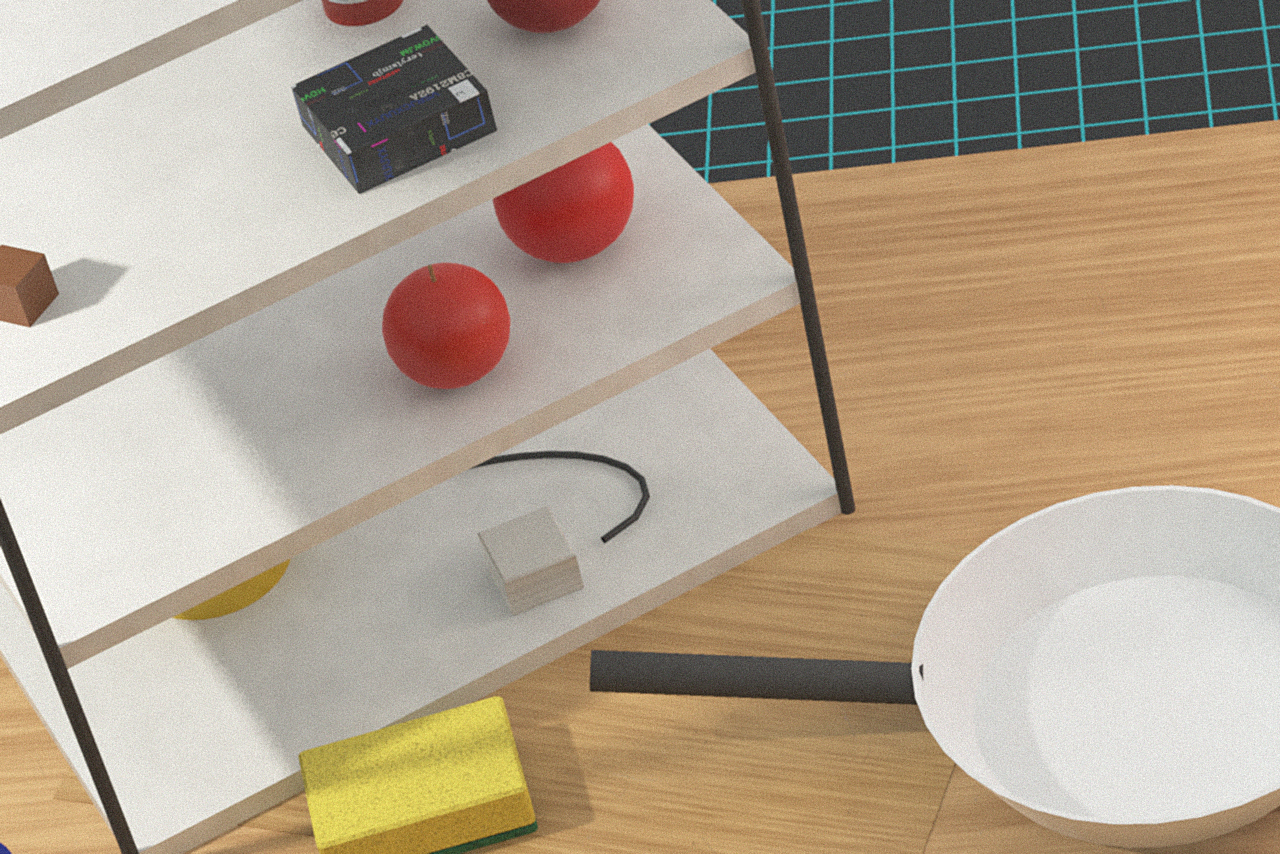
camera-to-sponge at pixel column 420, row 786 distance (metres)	2.03
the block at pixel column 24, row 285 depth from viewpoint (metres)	1.89
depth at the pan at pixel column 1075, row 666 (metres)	2.05
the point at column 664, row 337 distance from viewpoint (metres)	2.05
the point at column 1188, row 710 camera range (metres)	2.02
